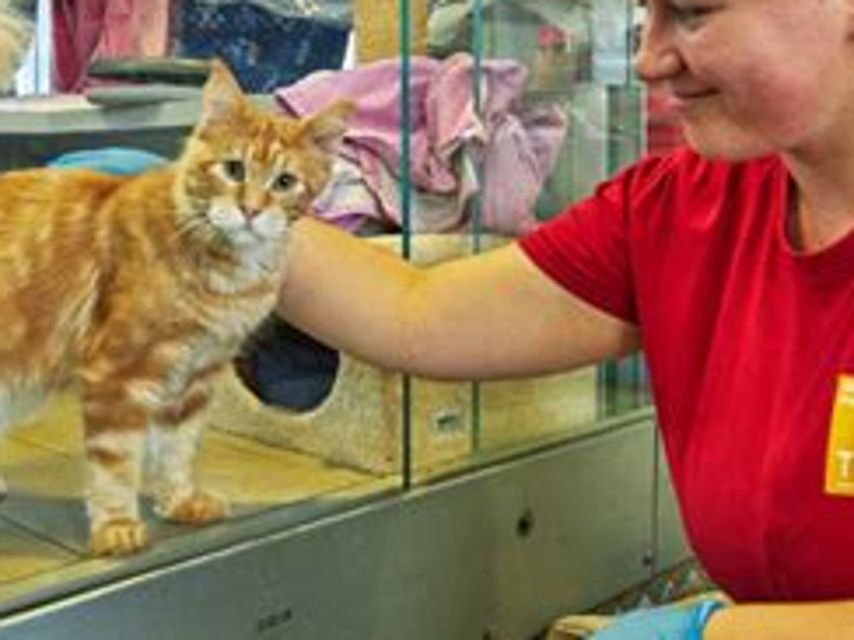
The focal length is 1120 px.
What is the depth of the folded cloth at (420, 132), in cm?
130.6
